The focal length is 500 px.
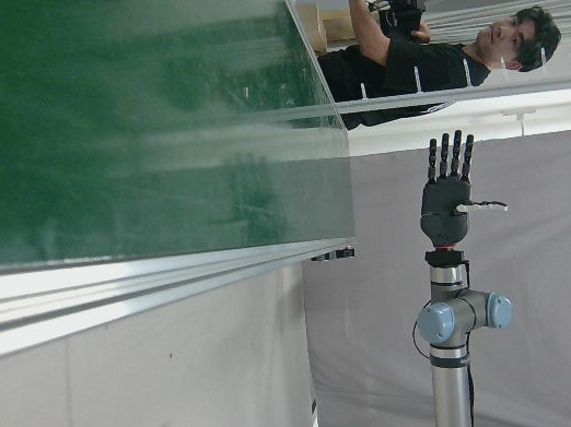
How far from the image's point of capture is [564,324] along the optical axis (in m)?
1.442

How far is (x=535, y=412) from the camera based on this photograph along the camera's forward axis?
1.445 meters

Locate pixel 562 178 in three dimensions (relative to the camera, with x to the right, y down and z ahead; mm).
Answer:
(822, -104, 1456)

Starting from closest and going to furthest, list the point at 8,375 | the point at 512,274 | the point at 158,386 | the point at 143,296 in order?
the point at 143,296 → the point at 8,375 → the point at 158,386 → the point at 512,274

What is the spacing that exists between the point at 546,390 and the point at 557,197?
0.569 meters

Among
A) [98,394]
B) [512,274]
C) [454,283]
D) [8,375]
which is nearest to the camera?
[8,375]

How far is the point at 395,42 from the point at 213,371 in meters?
1.349

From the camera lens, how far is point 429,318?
1.029 m

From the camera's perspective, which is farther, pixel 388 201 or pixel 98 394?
pixel 388 201

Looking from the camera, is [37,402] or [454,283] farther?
[454,283]

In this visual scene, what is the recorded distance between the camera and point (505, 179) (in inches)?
58.67

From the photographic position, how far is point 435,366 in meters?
1.047

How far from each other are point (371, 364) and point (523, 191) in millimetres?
704

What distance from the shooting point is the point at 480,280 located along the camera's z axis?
1.493 meters

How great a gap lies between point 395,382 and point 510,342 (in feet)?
1.201

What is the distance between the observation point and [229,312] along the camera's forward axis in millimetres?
896

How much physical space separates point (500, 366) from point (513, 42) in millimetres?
1033

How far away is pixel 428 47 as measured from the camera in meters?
1.686

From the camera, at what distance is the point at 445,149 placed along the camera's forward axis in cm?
118.3

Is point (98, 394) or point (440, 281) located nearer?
point (98, 394)

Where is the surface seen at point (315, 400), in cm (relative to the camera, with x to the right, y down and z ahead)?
(9.6, 59.6, 161.0)

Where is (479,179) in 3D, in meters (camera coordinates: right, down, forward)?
(0.591, -0.103, 1.508)

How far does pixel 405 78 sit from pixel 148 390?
1406 mm
